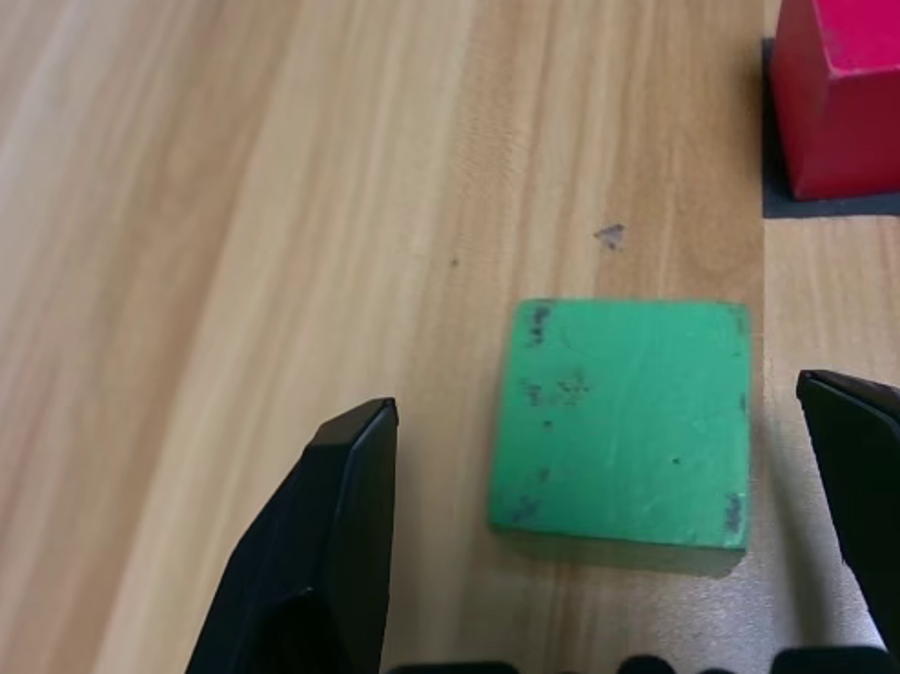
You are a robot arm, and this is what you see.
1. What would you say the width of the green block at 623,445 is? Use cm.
4.0 centimeters
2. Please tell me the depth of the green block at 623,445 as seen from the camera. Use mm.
118 millimeters
